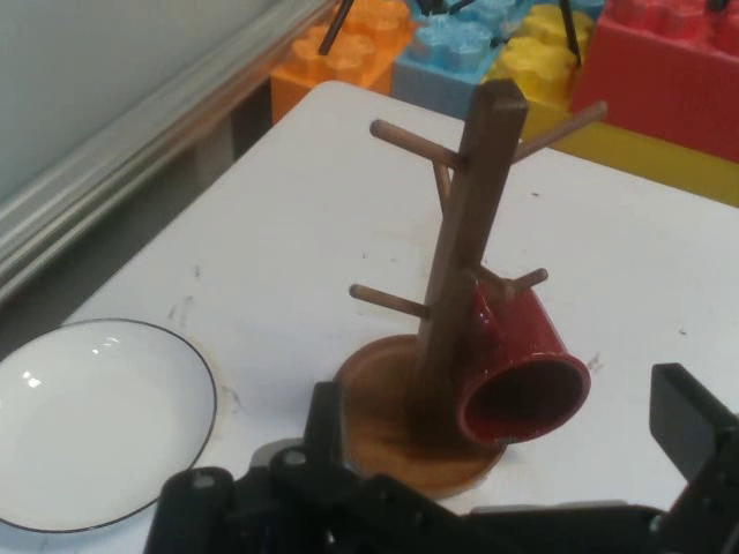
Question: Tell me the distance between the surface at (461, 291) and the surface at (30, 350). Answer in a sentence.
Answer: They're about 34.1 centimeters apart.

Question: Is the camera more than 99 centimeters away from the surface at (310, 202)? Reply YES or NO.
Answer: NO

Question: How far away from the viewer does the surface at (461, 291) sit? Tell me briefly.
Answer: About 44.4 centimeters from the camera.

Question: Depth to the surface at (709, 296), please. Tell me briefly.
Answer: 71.1 centimeters or so.

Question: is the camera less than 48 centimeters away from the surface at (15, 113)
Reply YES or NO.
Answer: NO

